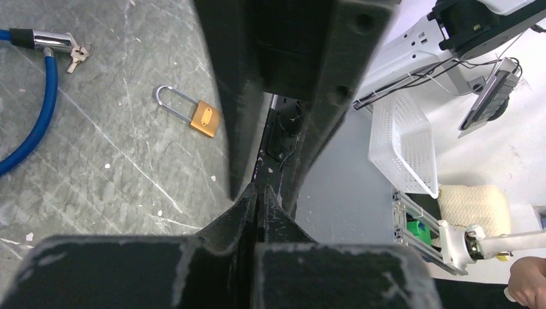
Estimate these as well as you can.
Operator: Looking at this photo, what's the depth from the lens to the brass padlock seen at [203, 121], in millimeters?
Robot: 482 mm
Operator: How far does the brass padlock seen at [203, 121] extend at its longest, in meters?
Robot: 0.116 m
